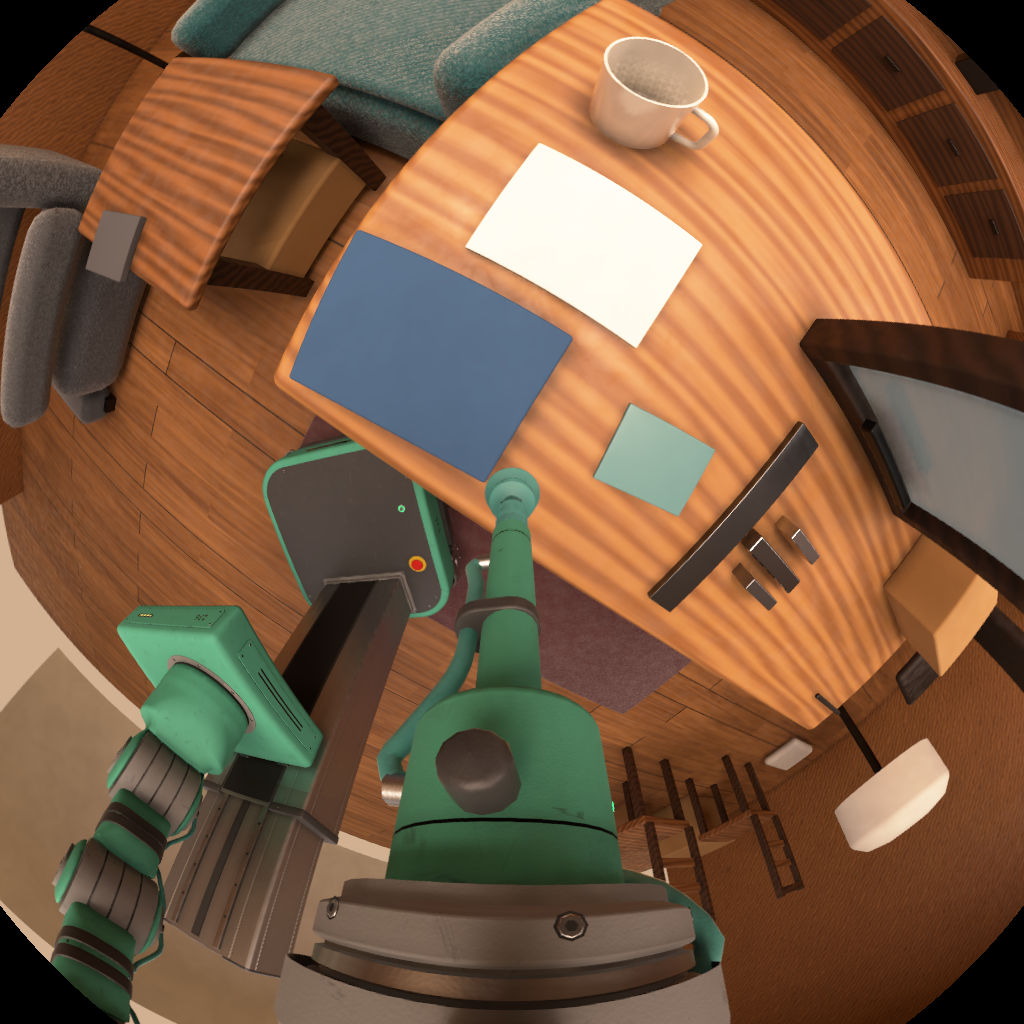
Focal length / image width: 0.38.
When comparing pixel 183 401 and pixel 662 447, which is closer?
pixel 662 447

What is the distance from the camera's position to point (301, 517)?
980mm

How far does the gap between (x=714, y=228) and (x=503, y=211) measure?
0.249 m

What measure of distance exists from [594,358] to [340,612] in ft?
2.772

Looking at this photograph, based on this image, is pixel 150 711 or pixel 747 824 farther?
pixel 747 824

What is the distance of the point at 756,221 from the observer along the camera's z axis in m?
0.319

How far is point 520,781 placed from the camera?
0.052 meters

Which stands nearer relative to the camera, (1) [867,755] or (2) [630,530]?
(2) [630,530]

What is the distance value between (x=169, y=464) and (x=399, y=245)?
1.589 m

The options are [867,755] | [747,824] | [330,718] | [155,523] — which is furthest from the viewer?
[747,824]

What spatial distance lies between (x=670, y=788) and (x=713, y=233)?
8.113ft

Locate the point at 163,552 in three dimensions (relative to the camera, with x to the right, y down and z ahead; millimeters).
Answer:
(-1739, 202, 1386)

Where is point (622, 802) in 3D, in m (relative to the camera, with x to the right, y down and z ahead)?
(0.791, 2.078, 2.167)

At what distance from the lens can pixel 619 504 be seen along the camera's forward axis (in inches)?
18.75

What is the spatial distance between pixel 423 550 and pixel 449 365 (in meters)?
0.699

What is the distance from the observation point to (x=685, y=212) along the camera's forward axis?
326 mm

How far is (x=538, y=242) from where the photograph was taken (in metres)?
0.346

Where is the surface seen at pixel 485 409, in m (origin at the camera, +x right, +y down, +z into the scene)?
(-0.028, -0.109, 0.404)

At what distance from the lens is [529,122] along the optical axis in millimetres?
285

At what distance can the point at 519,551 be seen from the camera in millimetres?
151

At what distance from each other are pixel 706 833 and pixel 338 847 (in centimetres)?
392.8

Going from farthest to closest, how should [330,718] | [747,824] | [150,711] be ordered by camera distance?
[747,824], [330,718], [150,711]

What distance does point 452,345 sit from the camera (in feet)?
1.235
